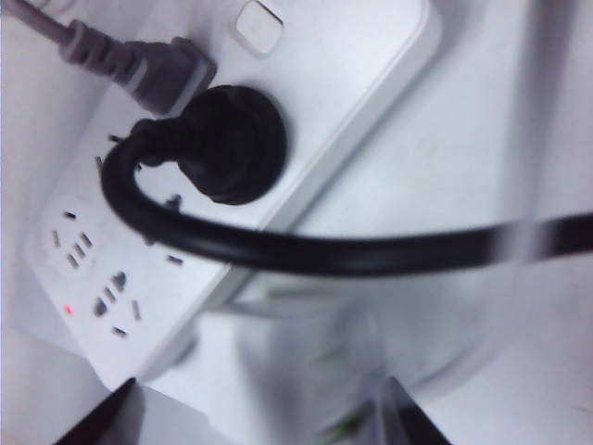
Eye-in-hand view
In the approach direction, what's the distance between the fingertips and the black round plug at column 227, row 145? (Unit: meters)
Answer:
0.058 m.
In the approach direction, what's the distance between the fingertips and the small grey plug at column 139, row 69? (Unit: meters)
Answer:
0.074 m.
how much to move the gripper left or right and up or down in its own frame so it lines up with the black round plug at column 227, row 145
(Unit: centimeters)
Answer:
Left: 1.5 cm; up: 3.5 cm.
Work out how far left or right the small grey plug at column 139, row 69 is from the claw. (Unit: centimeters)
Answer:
Left: 4.3 cm.
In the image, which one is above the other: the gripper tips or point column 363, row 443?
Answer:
The gripper tips.
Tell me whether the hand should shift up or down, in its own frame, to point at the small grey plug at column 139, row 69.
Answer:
Up.
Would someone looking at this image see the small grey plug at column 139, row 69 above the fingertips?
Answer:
Yes.
